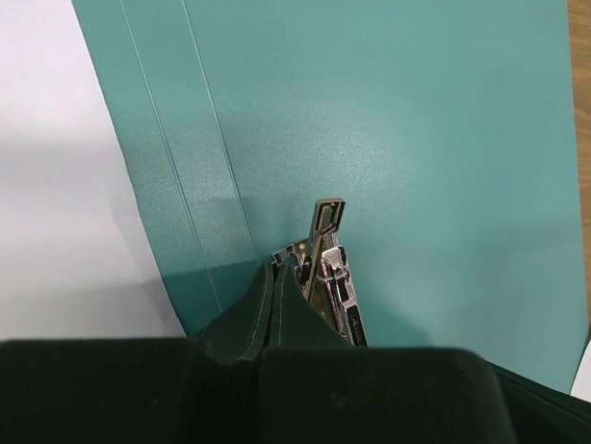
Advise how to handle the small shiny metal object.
Grip it firmly but gently by its solid body, taking care not to bend the lever that sticks up.
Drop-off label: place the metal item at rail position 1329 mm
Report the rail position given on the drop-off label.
1329 mm
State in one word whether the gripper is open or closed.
Closed
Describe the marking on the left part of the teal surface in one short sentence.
Two thin, nearly parallel pale lines run down it.
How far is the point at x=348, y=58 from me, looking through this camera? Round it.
16 cm
